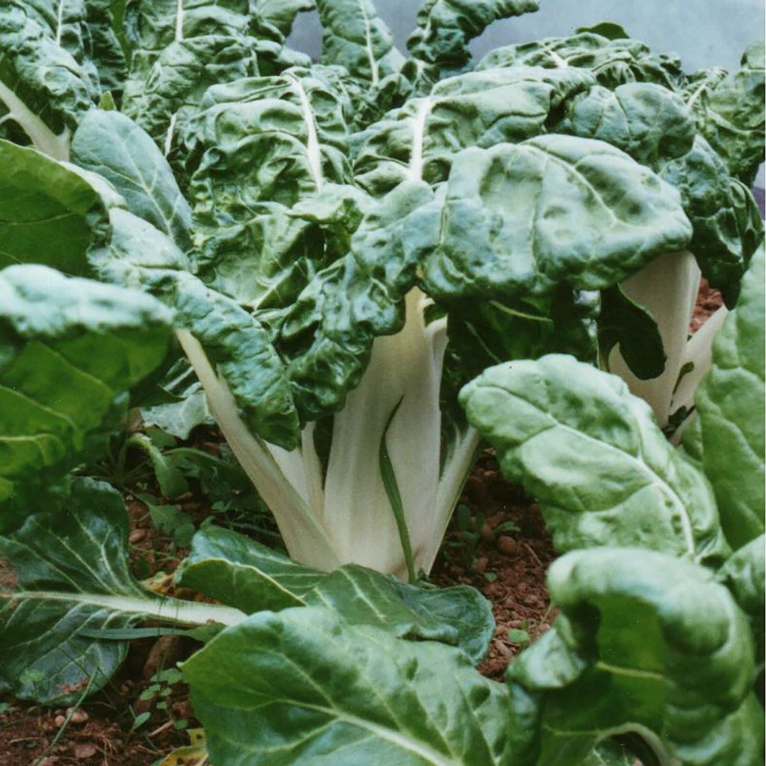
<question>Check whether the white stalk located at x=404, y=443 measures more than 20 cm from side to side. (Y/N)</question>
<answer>N</answer>
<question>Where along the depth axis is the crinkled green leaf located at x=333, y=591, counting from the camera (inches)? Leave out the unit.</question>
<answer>45.3</answer>
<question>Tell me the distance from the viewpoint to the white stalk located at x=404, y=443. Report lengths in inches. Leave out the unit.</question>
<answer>49.3</answer>
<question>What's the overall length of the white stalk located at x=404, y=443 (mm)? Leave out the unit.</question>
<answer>202</answer>
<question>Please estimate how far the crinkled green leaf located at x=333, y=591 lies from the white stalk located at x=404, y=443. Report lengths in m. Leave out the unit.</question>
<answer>0.147</answer>
